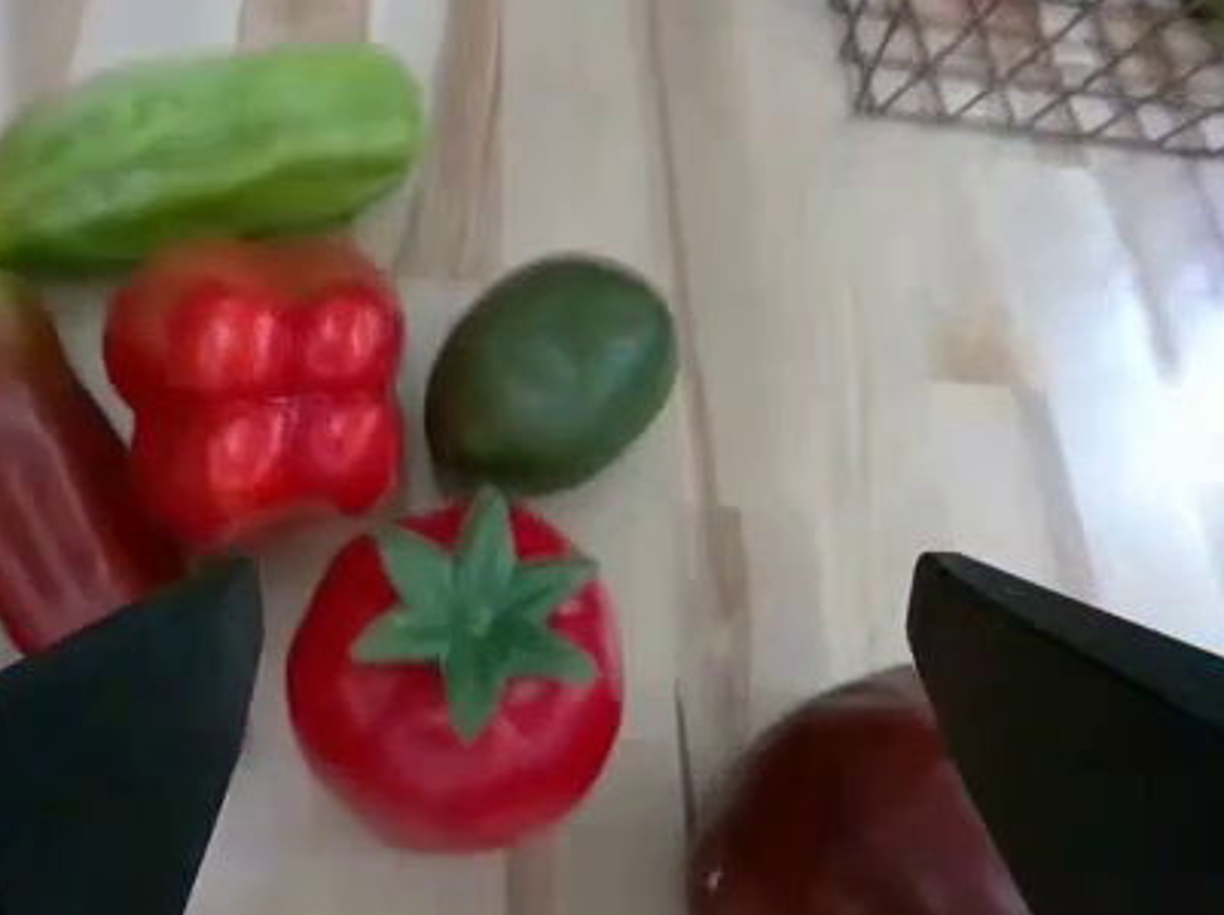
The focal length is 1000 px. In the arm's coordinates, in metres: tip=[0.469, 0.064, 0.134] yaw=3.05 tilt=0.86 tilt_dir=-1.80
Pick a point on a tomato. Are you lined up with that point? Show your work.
Tomato: at (456, 672)
Going straight down, the gripper lands at: (508, 741)
Gap right in the image: about -0.010 m
Gap up in the image: about 0.010 m
Image right, in the arm's axes = (cos(yaw), sin(yaw)) = (cos(3.05), sin(3.05)) = (-0.996, 0.091)
Image up, in the arm's axes = (-sin(yaw), cos(yaw)) = (-0.091, -0.996)
Move = gap right * image right + gap up * image up = -0.010 * (-0.996, 0.091) + 0.010 * (-0.091, -0.996) = (0.009, -0.011) m
Goal = tip + move = (0.469, 0.064) + (0.009, -0.011) = (0.478, 0.053) m
Length of the move = sqrt(0.009^2 + (-0.011)^2) = 0.014 m
Lined up (within 0.02 m)? 0.014 < 0.02, so yes
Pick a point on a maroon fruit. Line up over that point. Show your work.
Maroon fruit: at (859, 843)
Going straight down, the gripper lands at: (508, 741)
Gap right in the image: about 0.063 m
Gap up in the image: about -0.015 m
Image right, in the arm's axes = (cos(yaw), sin(yaw)) = (cos(3.05), sin(3.05)) = (-0.996, 0.091)
Image up, in the arm's axes = (-sin(yaw), cos(yaw)) = (-0.091, -0.996)
Move = gap right * image right + gap up * image up = 0.063 * (-0.996, 0.091) + (-0.015) * (-0.091, -0.996) = (-0.061, 0.021) m
Goal = tip + move = (0.469, 0.064) + (-0.061, 0.021) = (0.408, 0.085) m
Length of the move = sqrt((-0.061)^2 + 0.021^2) = 0.065 m
Lined up before moving (within 0.02 m)? 0.065 >= 0.02, so no
